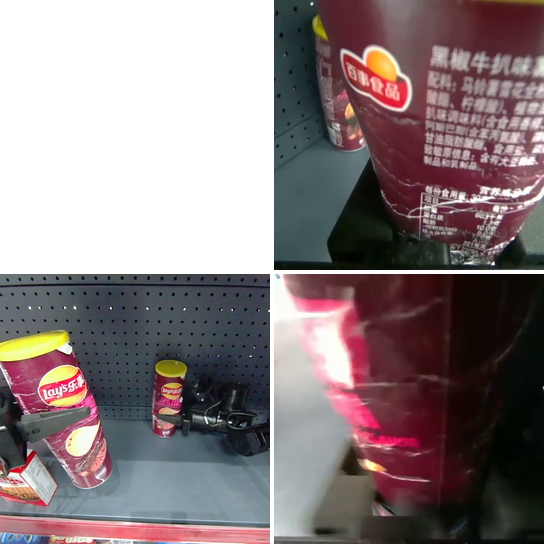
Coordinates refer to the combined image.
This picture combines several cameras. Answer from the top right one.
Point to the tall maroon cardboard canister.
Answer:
(481,112)

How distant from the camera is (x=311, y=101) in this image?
382 mm

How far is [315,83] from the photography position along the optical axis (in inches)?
14.69

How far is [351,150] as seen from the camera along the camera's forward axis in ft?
1.406

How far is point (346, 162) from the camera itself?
1.356ft

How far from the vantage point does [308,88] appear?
1.205ft

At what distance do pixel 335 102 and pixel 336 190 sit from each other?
13.1 cm

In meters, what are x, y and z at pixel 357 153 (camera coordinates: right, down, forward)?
(-0.088, 0.032, 0.431)

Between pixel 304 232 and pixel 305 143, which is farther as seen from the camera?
pixel 305 143

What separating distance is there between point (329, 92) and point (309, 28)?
8.4cm

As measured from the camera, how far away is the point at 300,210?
0.342m

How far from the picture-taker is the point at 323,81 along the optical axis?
33.6cm

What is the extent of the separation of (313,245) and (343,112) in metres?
0.182

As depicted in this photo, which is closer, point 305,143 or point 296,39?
point 296,39

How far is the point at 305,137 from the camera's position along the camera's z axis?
40.8 cm

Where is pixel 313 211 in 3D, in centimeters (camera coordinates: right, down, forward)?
(-13.2, 10.6, 34.4)

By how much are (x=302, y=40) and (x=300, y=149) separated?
0.175m
